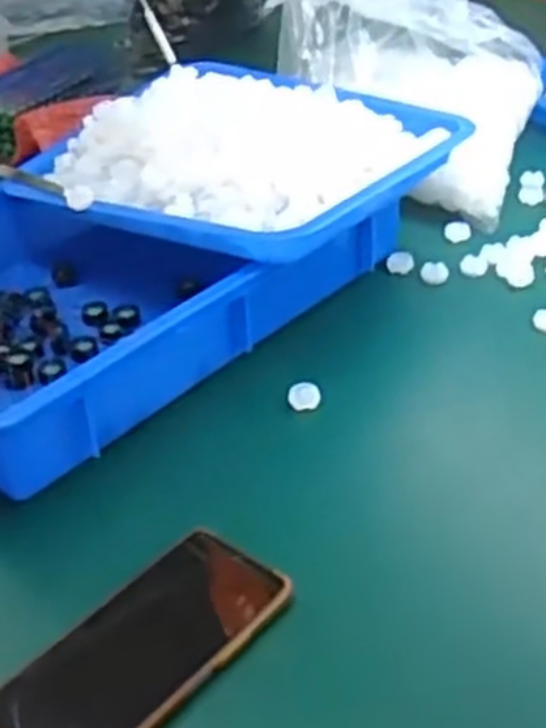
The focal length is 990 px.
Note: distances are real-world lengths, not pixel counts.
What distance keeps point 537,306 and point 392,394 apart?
0.15 m

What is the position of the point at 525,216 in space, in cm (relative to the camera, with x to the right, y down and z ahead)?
(21.5, -12.6, 86.1)

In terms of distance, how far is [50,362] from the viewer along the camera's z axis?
73.0cm

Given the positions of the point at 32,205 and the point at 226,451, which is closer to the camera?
the point at 226,451

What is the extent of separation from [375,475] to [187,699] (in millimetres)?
213

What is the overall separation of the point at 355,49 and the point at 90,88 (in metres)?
0.32

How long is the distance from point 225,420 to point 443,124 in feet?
0.99

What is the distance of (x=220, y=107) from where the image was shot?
81.0cm

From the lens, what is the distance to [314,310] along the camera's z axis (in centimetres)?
77.3

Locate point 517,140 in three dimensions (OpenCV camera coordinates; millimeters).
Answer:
(234, -214, 965)

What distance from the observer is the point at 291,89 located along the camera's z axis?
0.85m

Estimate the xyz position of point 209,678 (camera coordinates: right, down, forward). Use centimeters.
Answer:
(-3.2, 15.9, 50.4)

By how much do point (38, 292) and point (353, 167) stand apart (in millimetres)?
270

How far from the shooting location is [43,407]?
59.0cm

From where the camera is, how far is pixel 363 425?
68.1 cm

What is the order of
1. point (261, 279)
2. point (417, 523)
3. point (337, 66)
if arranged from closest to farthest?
point (417, 523), point (261, 279), point (337, 66)

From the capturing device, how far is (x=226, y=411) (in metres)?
0.69

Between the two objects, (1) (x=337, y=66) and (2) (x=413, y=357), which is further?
(1) (x=337, y=66)

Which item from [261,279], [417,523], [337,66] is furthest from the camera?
[337,66]

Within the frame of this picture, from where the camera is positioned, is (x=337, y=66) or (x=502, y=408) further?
(x=337, y=66)

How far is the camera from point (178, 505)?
636 millimetres

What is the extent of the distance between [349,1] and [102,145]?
281 mm

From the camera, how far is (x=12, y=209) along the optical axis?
2.700 feet
